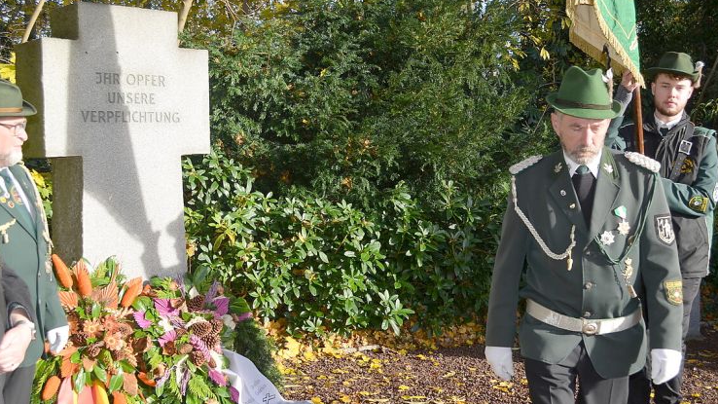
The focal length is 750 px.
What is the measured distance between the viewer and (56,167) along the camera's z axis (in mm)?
4689

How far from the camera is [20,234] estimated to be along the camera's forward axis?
3167 mm

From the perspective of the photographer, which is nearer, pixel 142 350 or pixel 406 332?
pixel 142 350

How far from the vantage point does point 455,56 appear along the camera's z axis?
7329 millimetres

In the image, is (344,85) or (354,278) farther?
(344,85)

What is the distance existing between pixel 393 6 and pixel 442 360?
3545mm

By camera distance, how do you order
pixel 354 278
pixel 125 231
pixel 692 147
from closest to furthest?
1. pixel 692 147
2. pixel 125 231
3. pixel 354 278

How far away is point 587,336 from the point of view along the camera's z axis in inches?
109

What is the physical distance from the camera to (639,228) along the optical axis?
2807 millimetres

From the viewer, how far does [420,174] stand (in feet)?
22.8

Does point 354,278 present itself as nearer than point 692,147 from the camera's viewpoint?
No

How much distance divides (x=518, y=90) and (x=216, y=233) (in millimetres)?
3306

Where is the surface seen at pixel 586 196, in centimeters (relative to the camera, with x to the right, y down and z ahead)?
(88, -2, 287)

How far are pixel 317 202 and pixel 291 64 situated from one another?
4.90 feet

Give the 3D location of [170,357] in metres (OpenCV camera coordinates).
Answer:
(-1.08, 0.89, 4.29)

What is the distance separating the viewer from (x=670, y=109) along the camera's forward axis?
13.2 ft

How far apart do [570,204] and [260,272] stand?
10.8 ft

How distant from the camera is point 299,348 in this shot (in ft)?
19.1

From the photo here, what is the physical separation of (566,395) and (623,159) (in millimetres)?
953

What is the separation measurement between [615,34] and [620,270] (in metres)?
1.68

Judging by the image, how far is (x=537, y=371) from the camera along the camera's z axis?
2.78m

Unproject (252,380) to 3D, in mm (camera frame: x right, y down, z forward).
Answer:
(-651, 1089, 4568)

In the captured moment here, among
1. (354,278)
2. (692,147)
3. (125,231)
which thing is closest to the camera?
(692,147)
